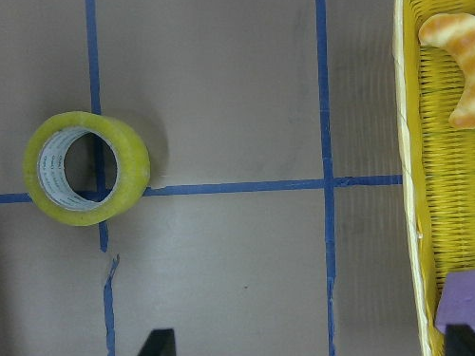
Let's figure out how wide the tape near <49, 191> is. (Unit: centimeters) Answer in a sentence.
Side to side, the width of the tape near <49, 191> is about 11.9 centimeters.
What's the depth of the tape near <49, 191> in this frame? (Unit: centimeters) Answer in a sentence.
The tape near <49, 191> is at a depth of 43.2 centimeters.
